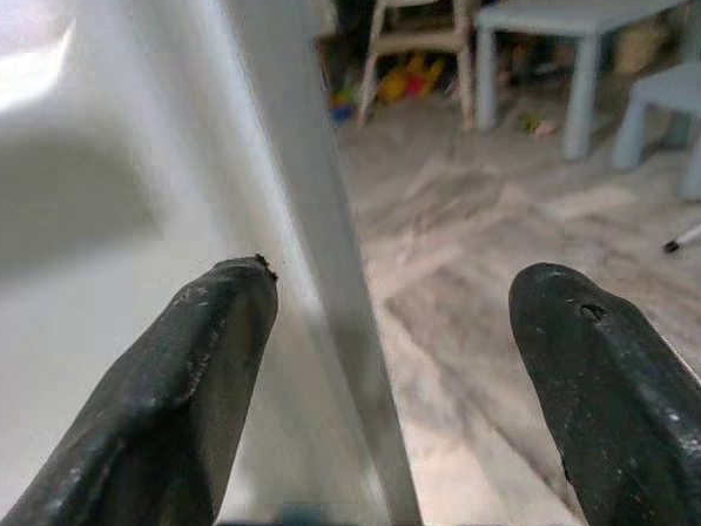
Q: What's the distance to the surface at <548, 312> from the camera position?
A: 8.2 centimeters
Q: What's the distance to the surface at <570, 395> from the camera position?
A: 7.7 centimeters
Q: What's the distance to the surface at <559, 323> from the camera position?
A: 7.8 centimeters
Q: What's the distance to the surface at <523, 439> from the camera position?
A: 88.4 centimeters
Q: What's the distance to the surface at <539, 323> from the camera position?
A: 8.7 centimeters
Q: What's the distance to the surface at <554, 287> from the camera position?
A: 8.3 centimeters
